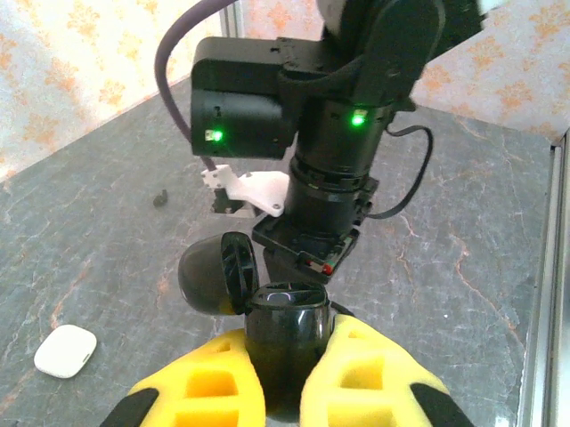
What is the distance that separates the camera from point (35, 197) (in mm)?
498

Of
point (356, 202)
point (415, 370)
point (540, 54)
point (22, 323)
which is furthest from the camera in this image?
point (540, 54)

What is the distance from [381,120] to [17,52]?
0.556 metres

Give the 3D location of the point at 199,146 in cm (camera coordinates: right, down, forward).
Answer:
(-4.8, -4.0, 20.7)

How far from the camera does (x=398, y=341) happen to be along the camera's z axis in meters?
0.346

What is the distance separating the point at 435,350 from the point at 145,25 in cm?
71.1

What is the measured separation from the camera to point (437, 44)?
17.5 cm

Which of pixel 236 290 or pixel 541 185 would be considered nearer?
pixel 236 290

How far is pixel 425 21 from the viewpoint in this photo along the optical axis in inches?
6.00

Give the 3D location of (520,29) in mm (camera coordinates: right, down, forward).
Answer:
(393, -302, 568)

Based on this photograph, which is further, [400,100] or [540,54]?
[540,54]

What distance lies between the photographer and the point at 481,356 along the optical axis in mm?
335

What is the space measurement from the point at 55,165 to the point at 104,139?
9.1cm

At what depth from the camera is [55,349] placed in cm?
32.6

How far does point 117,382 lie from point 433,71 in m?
0.716

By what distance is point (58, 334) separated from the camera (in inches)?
13.23

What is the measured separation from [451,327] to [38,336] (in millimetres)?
422

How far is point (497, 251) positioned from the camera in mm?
424

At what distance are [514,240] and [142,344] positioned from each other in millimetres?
450

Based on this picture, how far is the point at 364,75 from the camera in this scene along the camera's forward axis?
0.560ft

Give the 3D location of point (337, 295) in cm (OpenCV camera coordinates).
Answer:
(6.3, 8.9, 38.3)

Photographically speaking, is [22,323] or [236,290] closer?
[236,290]

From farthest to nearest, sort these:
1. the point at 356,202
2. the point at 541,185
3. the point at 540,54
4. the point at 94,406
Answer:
the point at 540,54
the point at 541,185
the point at 94,406
the point at 356,202
